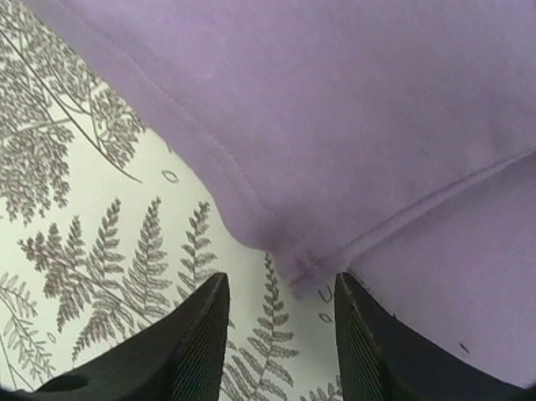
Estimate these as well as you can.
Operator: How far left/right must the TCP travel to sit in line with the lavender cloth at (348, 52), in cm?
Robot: Right: 2 cm.
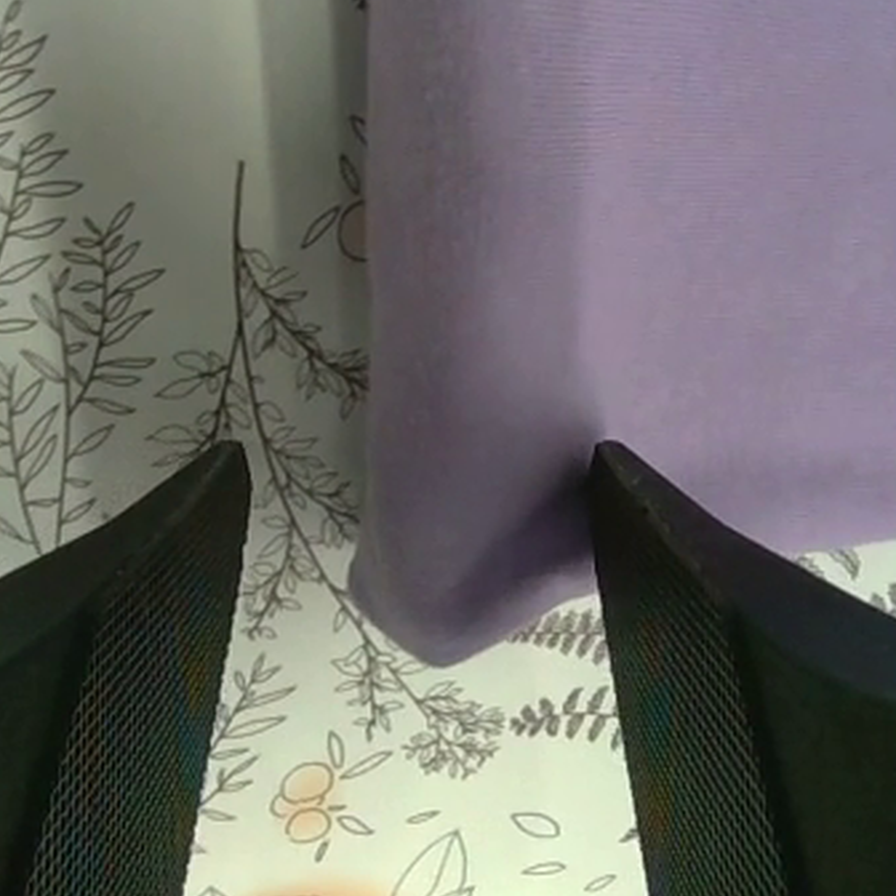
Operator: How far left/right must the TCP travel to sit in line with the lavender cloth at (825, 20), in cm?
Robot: Right: 6 cm.
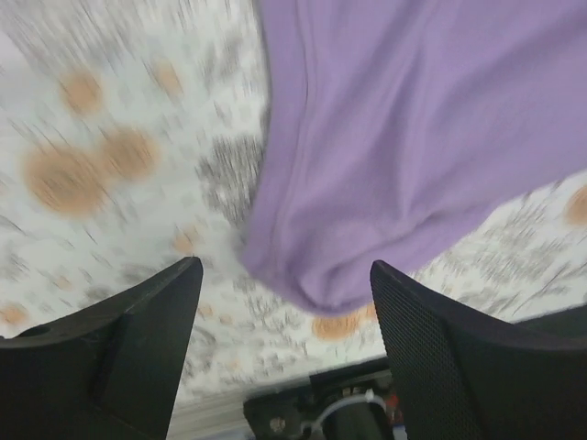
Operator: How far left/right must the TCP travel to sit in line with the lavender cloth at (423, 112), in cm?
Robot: Right: 8 cm.
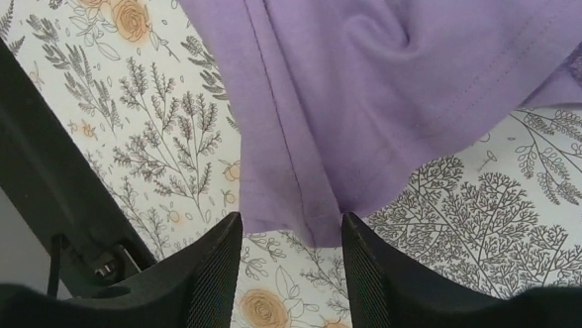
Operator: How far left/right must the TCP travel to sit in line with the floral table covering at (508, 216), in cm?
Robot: Right: 11 cm.
